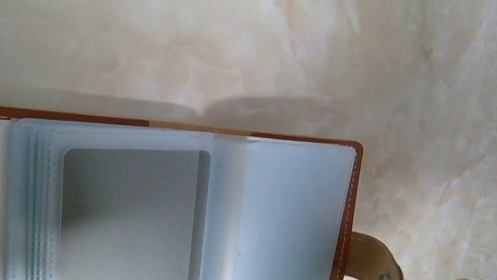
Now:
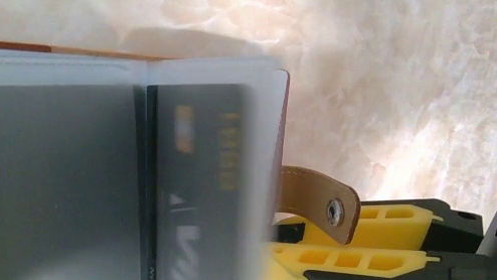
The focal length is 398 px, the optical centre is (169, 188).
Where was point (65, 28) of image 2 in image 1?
[172, 111]
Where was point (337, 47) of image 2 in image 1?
[373, 130]
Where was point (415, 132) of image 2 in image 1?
[438, 205]
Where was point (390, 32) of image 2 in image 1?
[419, 118]
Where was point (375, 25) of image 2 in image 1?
[407, 112]
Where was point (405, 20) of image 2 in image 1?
[433, 108]
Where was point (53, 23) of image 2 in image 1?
[164, 107]
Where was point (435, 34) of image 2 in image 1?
[459, 120]
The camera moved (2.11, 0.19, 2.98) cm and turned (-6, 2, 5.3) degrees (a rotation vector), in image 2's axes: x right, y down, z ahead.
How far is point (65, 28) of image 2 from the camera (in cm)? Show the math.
In image 1: (172, 111)
Lens distortion: small
Corrected for the turn = (172, 111) rotated by (6, -2, -5.3) degrees = (149, 67)
Parallax in x = 149 - 65 = 84 px
Pixels from centre = 149 - 169 = -20 px
Depth = (focal length * move right - pixels from centre * move ahead) / parallax = (398 * 2.11 - (-20) * 2.98) / 84 = (839.78 - (-59.6)) / 84 = 899.38 / 84 = 10.7 cm
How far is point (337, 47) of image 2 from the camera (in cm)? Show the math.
In image 1: (373, 130)
Lens distortion: small
Corrected for the turn = (373, 130) rotated by (6, -2, -5.3) degrees = (352, 70)
Parallax in y = 70 - 47 = 23 px
Pixels from centre = 70 - 188 = -118 px
Depth = (focal length * move down - pixels from centre * move ahead) / parallax = (398 * 0.19 - (-118) * 2.98) / 23 = (75.62 - (-351.64)) / 23 = 427.26 / 23 = 18.6 cm
